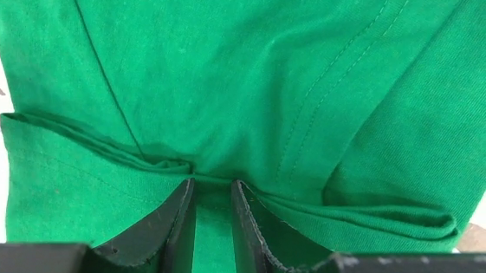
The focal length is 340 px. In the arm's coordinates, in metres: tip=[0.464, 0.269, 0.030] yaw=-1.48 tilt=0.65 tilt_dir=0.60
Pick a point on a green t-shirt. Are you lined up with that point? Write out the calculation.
Green t-shirt: pixel (307, 67)
Spot straight below the gripper: (213, 185)
Offset right in the image ≈ 0.037 m
Offset up in the image ≈ 0.052 m
Image right, in the arm's axes = (cos(yaw), sin(yaw)) = (cos(-1.48), sin(-1.48)) = (0.091, -0.996)
Image up, in the arm's axes = (-sin(yaw), cos(yaw)) = (0.996, 0.091)
Move = offset right · image right + offset up · image up = 0.037 · (0.091, -0.996) + 0.052 · (0.996, 0.091) = (0.055, -0.032) m
New position = tip + move = (0.464, 0.269) + (0.055, -0.032) = (0.519, 0.237) m
Length of the move = √(0.055² + (-0.032)²) = 0.064 m
Lined up (within 0.02 m)? 0.064 ≥ 0.02, so no
